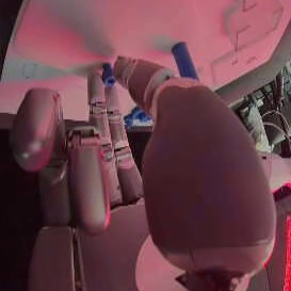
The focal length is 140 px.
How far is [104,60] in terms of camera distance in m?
0.13

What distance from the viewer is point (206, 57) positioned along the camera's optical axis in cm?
17.7

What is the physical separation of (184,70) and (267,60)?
32.3 centimetres

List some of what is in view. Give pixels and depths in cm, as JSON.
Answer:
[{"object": "peg", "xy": [184, 57], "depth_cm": 11.8}]

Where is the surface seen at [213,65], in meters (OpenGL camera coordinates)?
(0.112, 0.102, -0.201)

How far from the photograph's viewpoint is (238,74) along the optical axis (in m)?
0.28

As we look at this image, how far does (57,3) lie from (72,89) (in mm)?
95

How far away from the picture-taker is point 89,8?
0.244 ft

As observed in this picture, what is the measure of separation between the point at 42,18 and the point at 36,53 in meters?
0.03

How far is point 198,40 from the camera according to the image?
13.8 cm

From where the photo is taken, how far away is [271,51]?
0.22m

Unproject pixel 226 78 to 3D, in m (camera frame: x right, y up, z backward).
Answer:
(0.183, 0.116, -0.275)

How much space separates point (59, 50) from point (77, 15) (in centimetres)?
3.3

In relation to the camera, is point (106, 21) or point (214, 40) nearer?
point (106, 21)

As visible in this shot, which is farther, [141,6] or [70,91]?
[70,91]

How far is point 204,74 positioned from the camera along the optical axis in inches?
8.61

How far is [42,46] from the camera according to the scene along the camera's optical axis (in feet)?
0.27

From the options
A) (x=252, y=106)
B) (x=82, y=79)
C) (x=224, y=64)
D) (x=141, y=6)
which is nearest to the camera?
(x=141, y=6)
